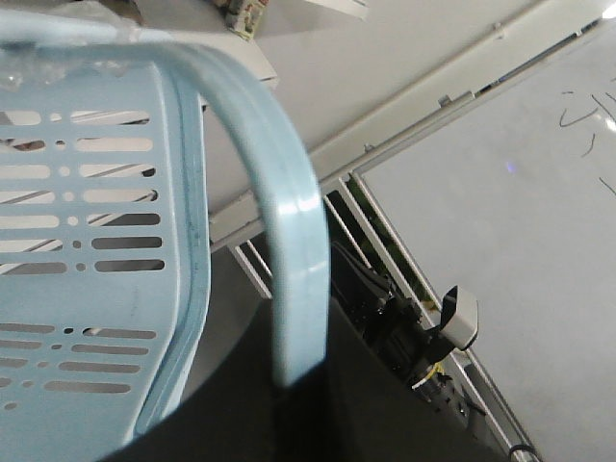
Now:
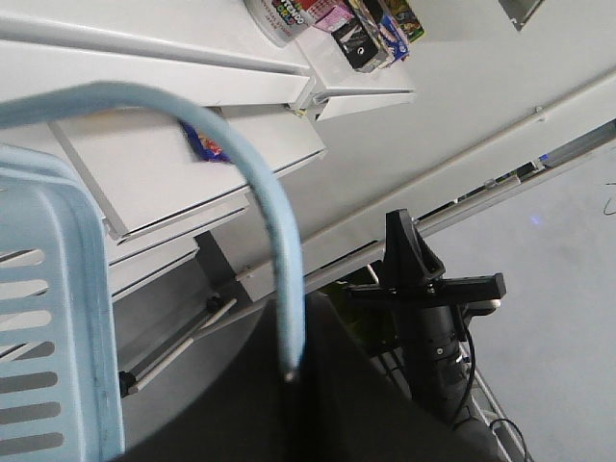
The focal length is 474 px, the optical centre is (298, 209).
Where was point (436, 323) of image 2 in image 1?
moved
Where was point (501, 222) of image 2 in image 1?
[457, 142]
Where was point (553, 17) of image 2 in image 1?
out of view
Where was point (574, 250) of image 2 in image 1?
[530, 166]
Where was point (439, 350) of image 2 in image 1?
moved
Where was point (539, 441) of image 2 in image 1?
[500, 362]
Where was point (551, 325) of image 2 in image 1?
[508, 245]
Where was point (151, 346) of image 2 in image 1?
hidden
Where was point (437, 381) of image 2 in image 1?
moved
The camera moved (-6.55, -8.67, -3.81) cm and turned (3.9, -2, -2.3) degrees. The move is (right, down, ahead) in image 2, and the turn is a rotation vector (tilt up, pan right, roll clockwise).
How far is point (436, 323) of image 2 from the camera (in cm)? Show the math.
Same point in image 1: it moved, so can't triangulate
Depth ≈ 43.6 cm
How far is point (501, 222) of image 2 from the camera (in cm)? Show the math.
Same point in image 1: (457, 142)
Lens distortion: small
With the camera's turn undone = (457, 142) rotated by (-3.9, 2, 2.3) degrees = (476, 181)
Disparity in y = 181 - 222 = -41 px
Pixels from centre = 181 - 209 = -28 px
Depth = (focal length * move down - pixels from centre * move ahead) / disparity = (474 * (-8.67) - (-28) * (-3.81)) / (-41) = (-4109.58 - 106.68) / (-41) = -4216.26 / (-41) = 102.8 cm
